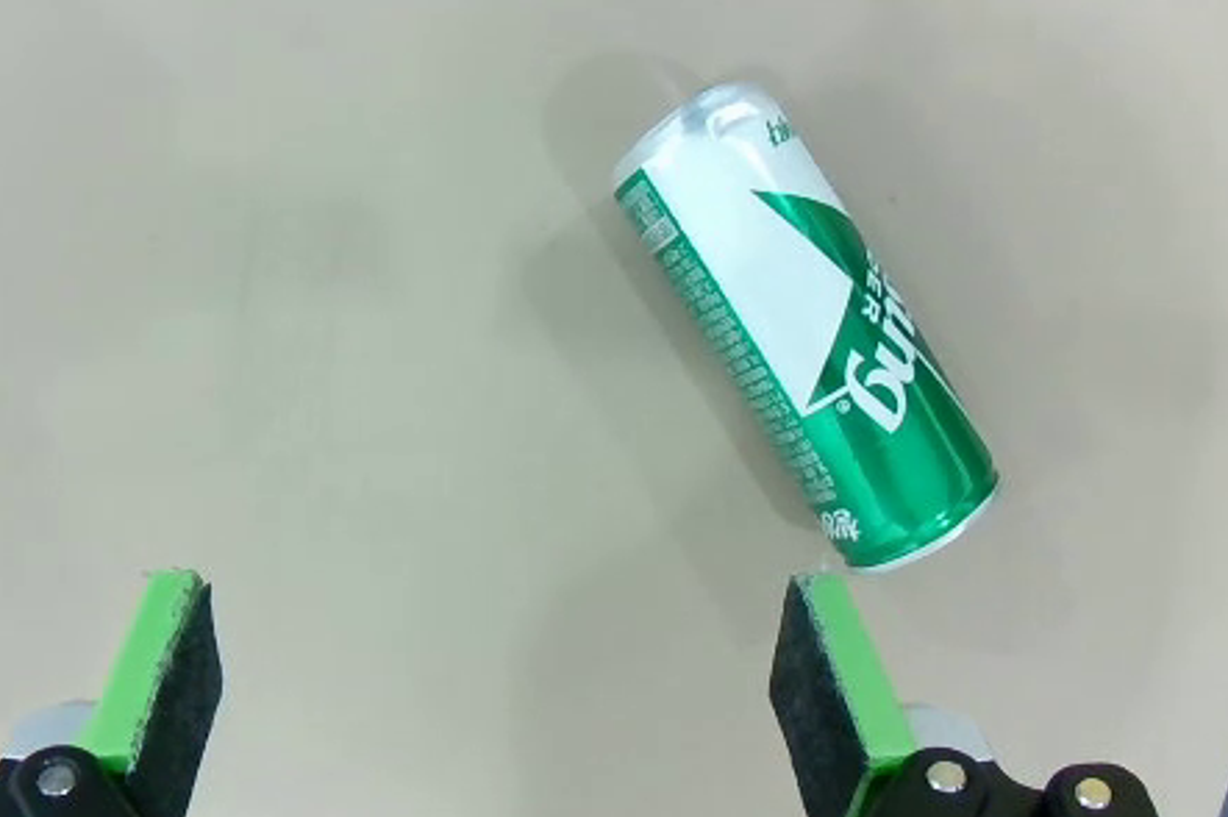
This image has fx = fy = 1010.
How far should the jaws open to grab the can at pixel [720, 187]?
~4.8 cm
